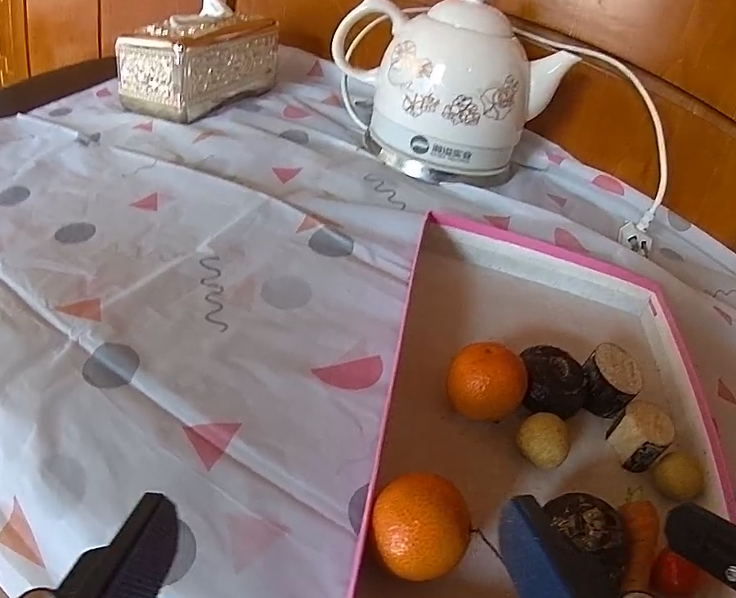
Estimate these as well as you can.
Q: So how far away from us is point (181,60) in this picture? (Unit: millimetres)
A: It's 443 millimetres away.
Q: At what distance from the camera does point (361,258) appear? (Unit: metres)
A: It's roughly 0.336 metres from the lens.
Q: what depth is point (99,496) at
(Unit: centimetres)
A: Its depth is about 17.4 centimetres.
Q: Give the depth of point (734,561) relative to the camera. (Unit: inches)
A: Somewhere near 4.3 inches.
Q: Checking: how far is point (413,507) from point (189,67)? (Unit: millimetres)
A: Just about 474 millimetres.
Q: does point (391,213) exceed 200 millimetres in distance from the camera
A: yes
